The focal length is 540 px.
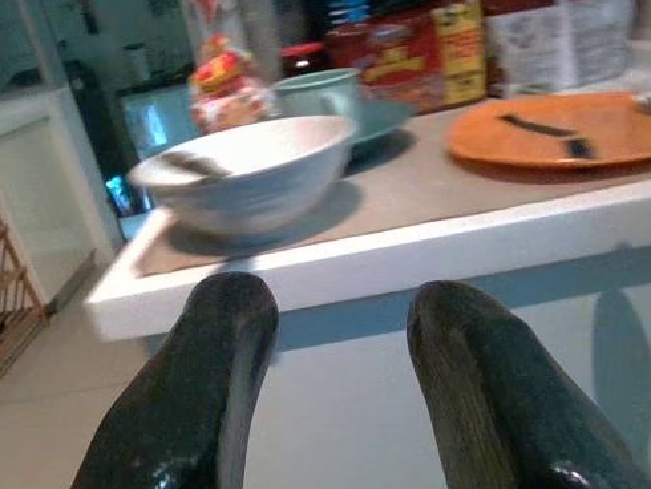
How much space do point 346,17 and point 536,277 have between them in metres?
0.568

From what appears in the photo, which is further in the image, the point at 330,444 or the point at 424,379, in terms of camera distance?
the point at 330,444

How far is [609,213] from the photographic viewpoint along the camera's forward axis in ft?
1.106

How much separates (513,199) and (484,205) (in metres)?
0.019

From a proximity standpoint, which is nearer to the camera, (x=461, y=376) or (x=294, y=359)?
(x=461, y=376)

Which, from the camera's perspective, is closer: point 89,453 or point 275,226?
point 89,453

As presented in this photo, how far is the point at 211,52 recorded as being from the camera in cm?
62.5

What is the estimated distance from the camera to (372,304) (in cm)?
37.3

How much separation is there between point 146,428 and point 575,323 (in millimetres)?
385

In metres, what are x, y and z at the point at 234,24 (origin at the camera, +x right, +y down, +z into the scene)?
(-0.121, -0.293, 0.719)

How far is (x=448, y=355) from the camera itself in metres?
0.082

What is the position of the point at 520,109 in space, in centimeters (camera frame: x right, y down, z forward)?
(18.9, -13.1, 54.0)

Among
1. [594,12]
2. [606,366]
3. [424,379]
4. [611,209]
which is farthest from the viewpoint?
[594,12]

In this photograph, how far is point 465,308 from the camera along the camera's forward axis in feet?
0.273

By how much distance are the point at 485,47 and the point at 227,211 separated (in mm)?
449

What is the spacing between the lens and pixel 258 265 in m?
0.345

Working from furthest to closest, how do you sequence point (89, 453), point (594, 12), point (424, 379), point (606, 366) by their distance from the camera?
point (594, 12) > point (606, 366) > point (424, 379) > point (89, 453)

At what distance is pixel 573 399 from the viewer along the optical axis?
64 millimetres

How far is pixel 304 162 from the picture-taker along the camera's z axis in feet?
1.054

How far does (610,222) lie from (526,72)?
350 millimetres

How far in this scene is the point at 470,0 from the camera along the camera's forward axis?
2.041ft

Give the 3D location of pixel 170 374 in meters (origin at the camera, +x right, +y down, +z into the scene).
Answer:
(-0.019, 0.016, 0.066)

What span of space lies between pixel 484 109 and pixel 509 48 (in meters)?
0.132
